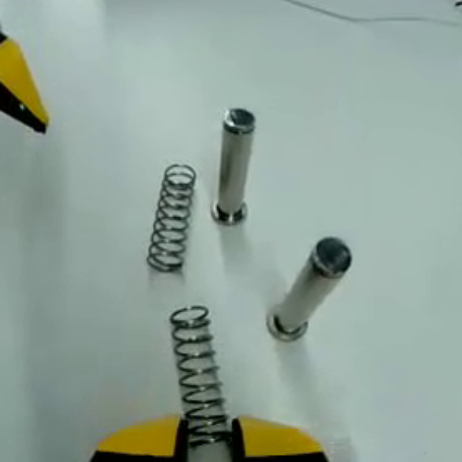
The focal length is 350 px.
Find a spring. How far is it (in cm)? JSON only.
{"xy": [192, 334], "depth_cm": 13.8}
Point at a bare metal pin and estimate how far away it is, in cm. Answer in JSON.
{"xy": [229, 209], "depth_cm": 15.7}
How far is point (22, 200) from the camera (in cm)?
17.0
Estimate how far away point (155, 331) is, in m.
0.14
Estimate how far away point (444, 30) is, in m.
0.35
